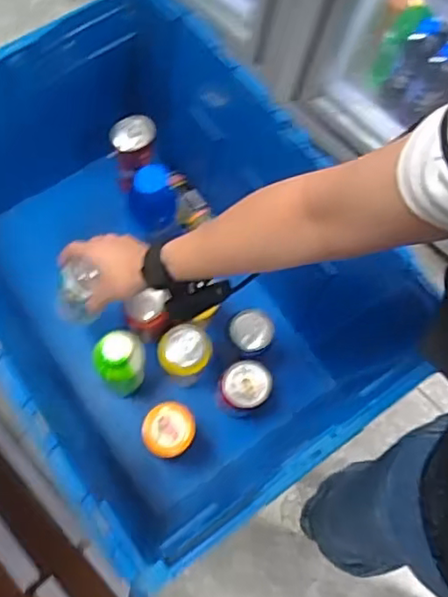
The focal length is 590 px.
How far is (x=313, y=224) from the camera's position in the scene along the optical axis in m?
0.449

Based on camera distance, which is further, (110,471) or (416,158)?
(110,471)

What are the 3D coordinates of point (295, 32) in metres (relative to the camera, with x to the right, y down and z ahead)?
(0.142, -0.543, 1.200)

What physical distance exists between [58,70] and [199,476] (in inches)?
22.59

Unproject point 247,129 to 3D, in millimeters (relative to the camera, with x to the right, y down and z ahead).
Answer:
(26, -210, 728)

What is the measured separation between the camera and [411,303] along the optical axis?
0.623 m

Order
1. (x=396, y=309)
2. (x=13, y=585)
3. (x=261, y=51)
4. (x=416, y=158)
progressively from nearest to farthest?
1. (x=416, y=158)
2. (x=396, y=309)
3. (x=13, y=585)
4. (x=261, y=51)

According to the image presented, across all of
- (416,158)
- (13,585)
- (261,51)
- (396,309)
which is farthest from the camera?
(261,51)

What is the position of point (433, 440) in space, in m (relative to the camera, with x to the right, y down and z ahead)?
(0.189, 0.128, 0.582)

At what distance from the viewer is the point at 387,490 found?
2.075 feet

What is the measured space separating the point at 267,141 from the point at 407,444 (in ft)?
1.217

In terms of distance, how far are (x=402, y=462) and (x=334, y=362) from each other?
273 millimetres

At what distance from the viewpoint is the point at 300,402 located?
0.845 metres

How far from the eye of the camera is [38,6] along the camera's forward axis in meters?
1.564

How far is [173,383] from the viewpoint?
0.845 metres

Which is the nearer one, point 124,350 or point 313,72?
point 124,350

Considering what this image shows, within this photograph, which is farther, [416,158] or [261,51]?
[261,51]

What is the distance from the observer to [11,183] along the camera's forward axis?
85.3 cm

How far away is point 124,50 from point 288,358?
475mm

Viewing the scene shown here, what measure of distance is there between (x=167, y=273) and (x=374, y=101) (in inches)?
37.88

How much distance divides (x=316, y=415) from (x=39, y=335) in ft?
1.325

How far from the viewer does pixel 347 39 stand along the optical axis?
1.228 meters

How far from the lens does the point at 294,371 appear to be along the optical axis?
853 mm
